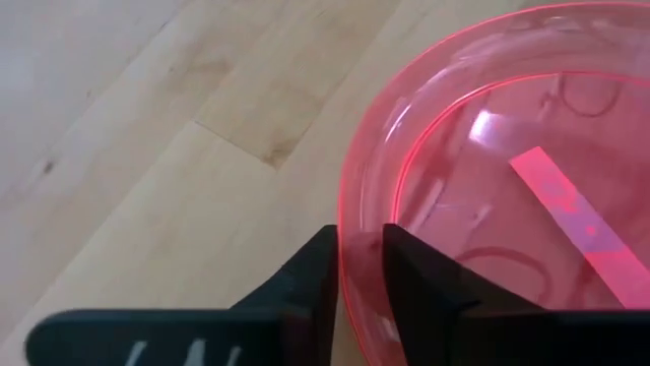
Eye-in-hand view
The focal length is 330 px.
real distance the point at [626, 214] to the point at [347, 348] = 9.4 cm.
more distant: the point at [626, 214] or the point at [428, 54] = The point at [428, 54].
3D distance between the point at [592, 275] and the point at [213, 206] = 12.1 cm.
the point at [546, 165] distance from viewpoint = 10.7 cm.
range to the point at [592, 275] = 9.6 cm.
